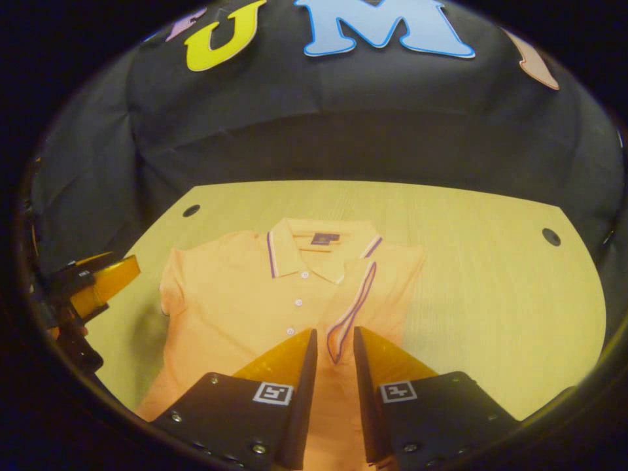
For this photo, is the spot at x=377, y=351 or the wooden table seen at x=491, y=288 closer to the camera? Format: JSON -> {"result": "spot at x=377, y=351"}
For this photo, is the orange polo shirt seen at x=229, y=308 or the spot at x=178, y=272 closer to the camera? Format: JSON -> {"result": "orange polo shirt seen at x=229, y=308"}
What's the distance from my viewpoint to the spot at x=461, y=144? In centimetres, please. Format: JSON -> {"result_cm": 31.5}
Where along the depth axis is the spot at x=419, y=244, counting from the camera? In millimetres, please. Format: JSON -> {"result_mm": 285}
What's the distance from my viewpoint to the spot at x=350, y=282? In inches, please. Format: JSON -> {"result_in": 9.3}
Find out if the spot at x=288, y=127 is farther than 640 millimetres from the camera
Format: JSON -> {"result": false}
